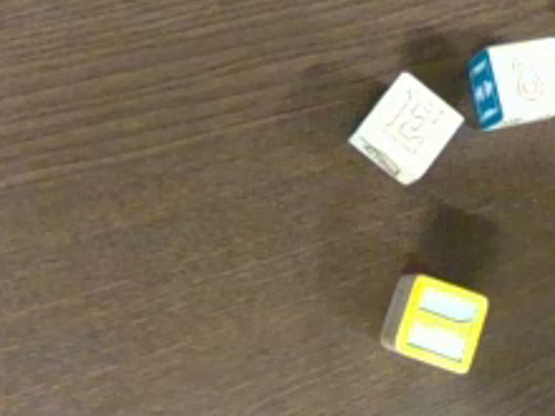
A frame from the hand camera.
- pixel column 346, row 18 z-depth: 35 cm
- pixel column 190, row 402 camera depth: 33 cm
- pixel column 538, row 84 distance to camera: 32 cm
- pixel column 283, row 195 depth: 34 cm
